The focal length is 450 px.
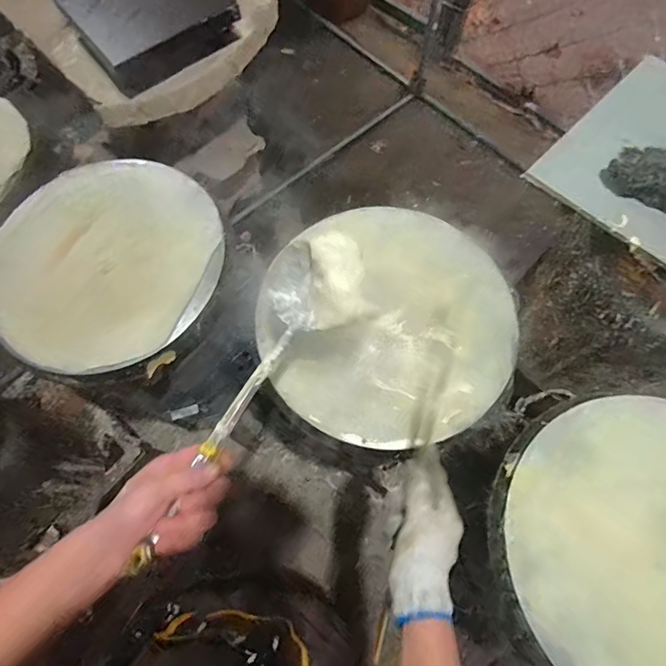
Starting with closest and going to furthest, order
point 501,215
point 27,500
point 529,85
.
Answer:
point 27,500 < point 501,215 < point 529,85

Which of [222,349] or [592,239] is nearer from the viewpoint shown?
[592,239]

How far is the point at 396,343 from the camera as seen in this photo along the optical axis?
66.0 cm

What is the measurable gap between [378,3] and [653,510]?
2.700 metres

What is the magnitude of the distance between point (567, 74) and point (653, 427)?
7.117ft

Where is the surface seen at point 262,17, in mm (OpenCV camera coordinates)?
(-181, -806, 1121)

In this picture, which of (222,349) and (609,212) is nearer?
(609,212)

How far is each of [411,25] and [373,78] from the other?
678 mm

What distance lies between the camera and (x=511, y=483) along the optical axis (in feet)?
2.002

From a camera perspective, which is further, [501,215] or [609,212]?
[501,215]

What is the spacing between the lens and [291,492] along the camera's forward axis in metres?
1.388

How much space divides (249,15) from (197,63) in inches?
7.96

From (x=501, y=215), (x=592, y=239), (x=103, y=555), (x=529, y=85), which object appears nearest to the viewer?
(x=103, y=555)

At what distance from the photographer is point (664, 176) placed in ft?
2.050

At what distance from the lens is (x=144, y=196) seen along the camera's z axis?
77.6cm

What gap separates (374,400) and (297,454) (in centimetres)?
83.4

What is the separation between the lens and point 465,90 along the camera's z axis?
2.115m

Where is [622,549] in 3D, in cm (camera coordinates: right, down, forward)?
(35.6, 26.6, 56.8)

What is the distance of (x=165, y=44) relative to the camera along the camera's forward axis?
948mm

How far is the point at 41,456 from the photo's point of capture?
33.40 inches

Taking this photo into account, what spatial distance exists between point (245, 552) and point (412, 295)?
3.422 feet

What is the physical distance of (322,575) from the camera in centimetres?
131.2

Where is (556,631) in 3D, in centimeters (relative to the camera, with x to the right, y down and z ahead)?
(26.2, 35.0, 54.2)
